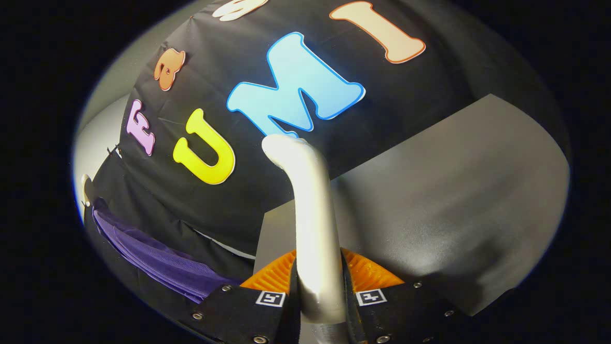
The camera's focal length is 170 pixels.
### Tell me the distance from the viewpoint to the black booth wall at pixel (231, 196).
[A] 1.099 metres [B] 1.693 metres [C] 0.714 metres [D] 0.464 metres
[C]

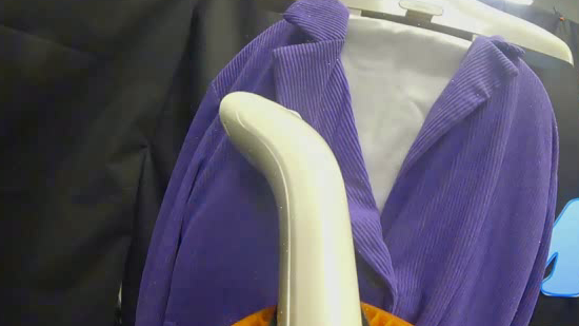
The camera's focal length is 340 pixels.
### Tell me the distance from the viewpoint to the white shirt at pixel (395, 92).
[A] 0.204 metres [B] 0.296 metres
[B]

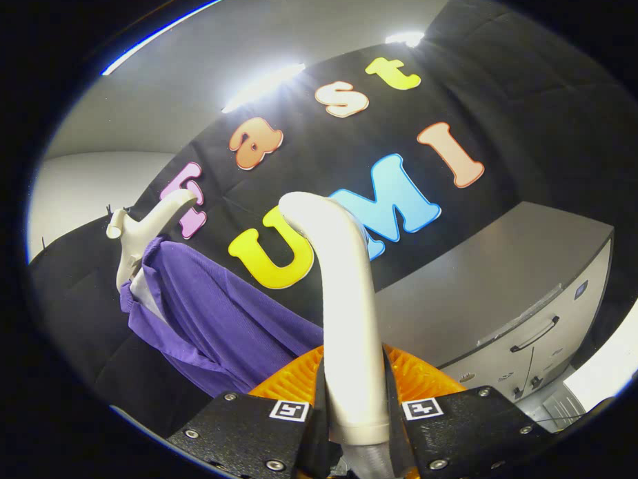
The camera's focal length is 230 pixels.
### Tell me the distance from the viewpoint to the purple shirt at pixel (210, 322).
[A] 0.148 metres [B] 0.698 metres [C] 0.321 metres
[C]

